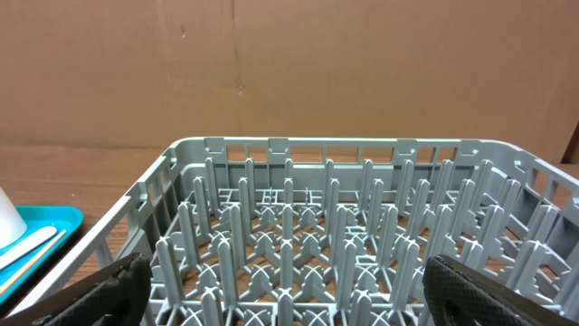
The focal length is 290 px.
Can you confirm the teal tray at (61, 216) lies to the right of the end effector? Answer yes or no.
No

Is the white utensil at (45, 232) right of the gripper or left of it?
Left

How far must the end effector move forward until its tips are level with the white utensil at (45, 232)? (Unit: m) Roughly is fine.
0.23 m

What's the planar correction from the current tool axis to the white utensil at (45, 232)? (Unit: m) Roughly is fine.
Left 0.32 m, down 0.17 m

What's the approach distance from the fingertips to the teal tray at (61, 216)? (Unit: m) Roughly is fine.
0.26 m

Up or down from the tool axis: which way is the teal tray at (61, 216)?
Down

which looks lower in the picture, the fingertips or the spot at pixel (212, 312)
The spot at pixel (212, 312)

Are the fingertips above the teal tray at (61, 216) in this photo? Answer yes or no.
No

